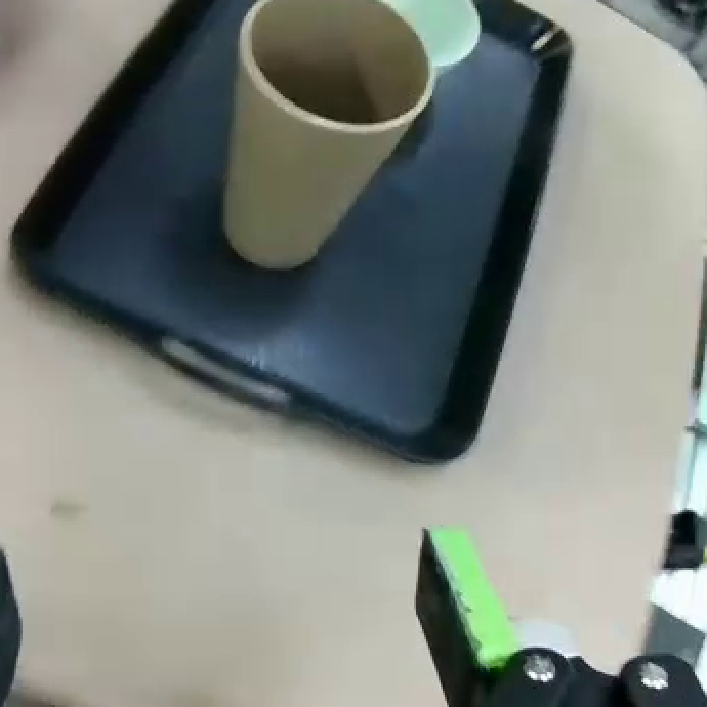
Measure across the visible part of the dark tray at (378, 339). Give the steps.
True size ≈ 29.1 cm
Opposite edges: (133, 55), (522, 276)
Apparent size = √((522 - 133)² + (276 - 55)²) = 447 px
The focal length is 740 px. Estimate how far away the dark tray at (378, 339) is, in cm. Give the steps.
Distance = focal length · true size / apparent size = 740 · 29.1 / 447 = 48.2 cm
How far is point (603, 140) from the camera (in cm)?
55.2
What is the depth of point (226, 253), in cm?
45.1
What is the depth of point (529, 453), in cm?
44.4
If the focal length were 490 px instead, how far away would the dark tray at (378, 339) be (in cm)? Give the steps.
Distance = focal length · true size / apparent size = 490 · 29.1 / 447 = 31.9 cm
